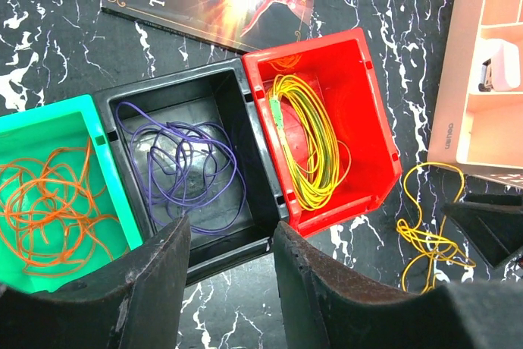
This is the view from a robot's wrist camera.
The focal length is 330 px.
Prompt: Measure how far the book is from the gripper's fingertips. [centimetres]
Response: 26.5 centimeters

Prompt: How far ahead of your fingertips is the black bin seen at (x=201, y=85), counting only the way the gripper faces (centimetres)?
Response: 16.6 centimeters

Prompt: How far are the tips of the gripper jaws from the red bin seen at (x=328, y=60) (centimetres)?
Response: 24.7 centimeters

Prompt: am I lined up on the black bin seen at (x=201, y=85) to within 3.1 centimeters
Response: no

